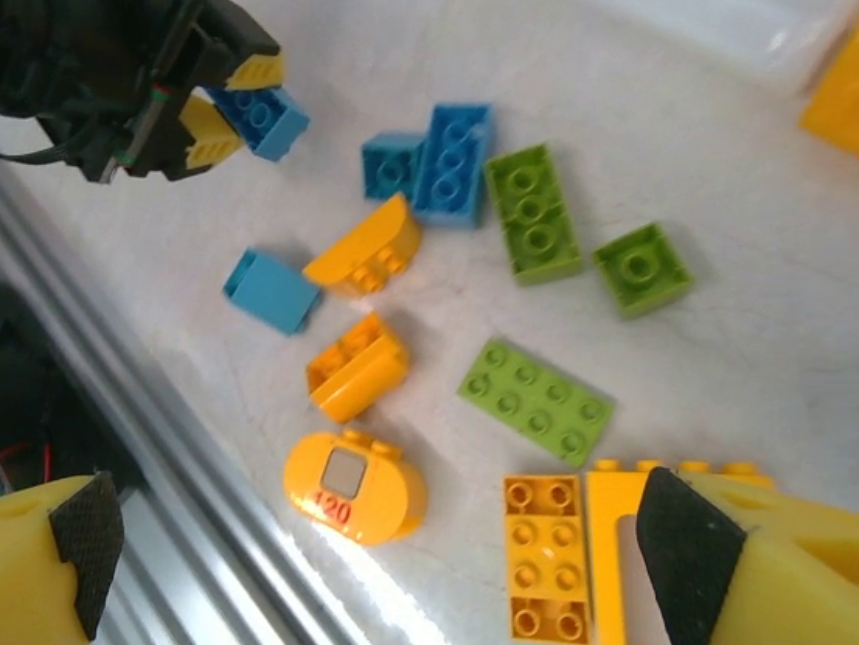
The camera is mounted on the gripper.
Which direction, right or left, takes the gripper closer to the yellow brick at pixel 550,555? -> Right
Which side should the green plate at pixel 535,398 be moved toward, right or left in this photo, to come in line with the gripper? -> Left
Down or up in the picture: which way must the yellow brick at pixel 550,555 go to end up at the green plate at pixel 535,398? -> Up
